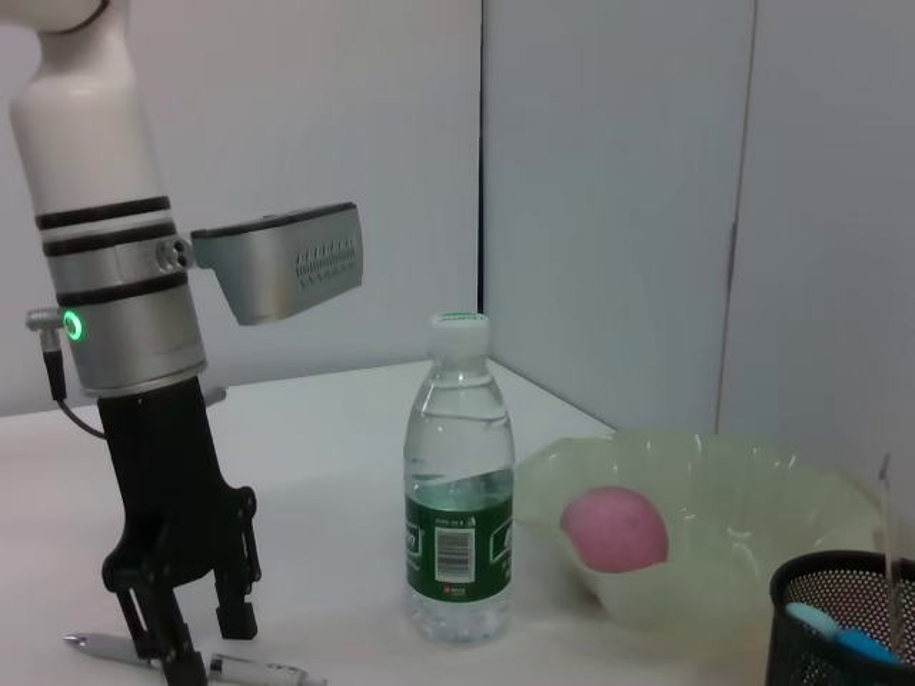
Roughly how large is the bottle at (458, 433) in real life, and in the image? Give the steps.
True span ~ 18.4 cm
Endpoints: (458, 313), (458, 645)
Span in pixels = 645 - 313 = 332 px
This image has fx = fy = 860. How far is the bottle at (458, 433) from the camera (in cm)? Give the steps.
Depth = focal length * true span / span in pixels = 860 * 18.4 / 332 = 47.7 cm
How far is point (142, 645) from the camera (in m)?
0.411
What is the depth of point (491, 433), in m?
0.448
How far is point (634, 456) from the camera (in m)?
0.620
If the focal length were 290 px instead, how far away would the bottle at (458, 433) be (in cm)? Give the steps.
Depth = focal length * true span / span in pixels = 290 * 18.4 / 332 = 16.1 cm
